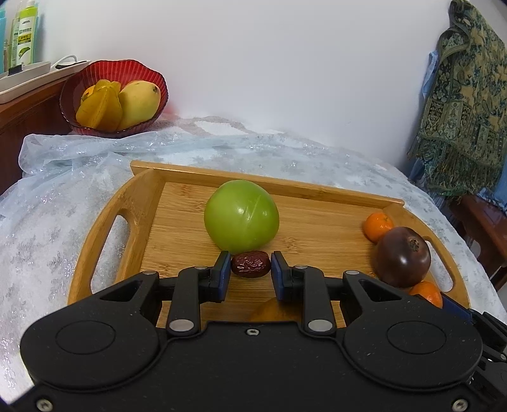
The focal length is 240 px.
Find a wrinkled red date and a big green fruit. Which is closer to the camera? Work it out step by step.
Wrinkled red date: at (250, 268), depth ≈ 14.0 cm
Big green fruit: at (241, 215), depth ≈ 17.1 cm
Comparison: 14.0 < 17.1
Closer: wrinkled red date
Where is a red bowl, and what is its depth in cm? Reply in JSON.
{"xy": [127, 63], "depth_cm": 40.2}
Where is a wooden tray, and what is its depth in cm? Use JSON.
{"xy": [317, 190], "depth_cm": 28.6}
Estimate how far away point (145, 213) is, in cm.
20.3
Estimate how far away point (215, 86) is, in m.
0.517
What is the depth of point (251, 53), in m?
0.473
